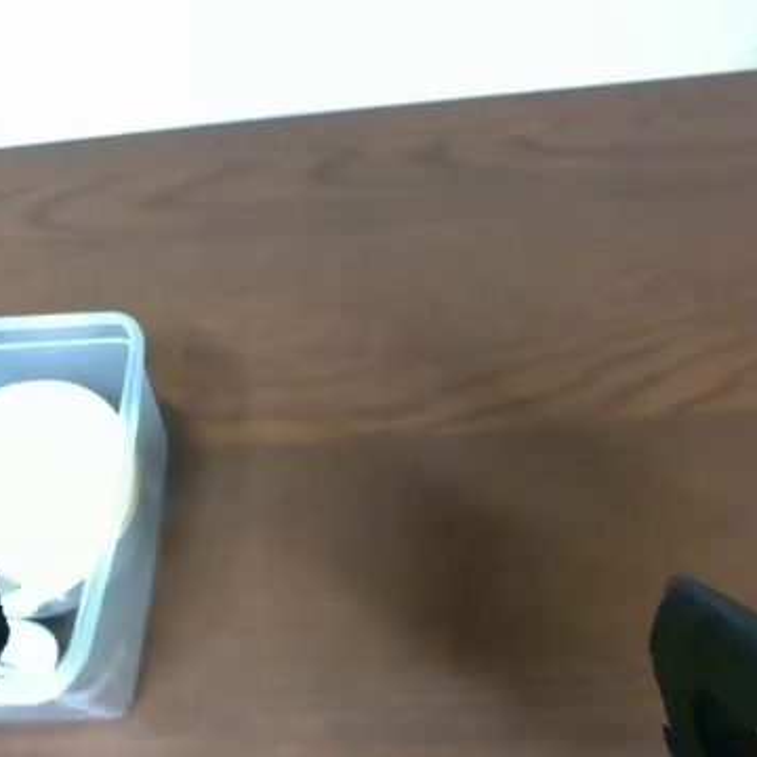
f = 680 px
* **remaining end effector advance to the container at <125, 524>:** 0.183 m
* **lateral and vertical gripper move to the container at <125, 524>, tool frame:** Left 0.089 m, down 0.120 m
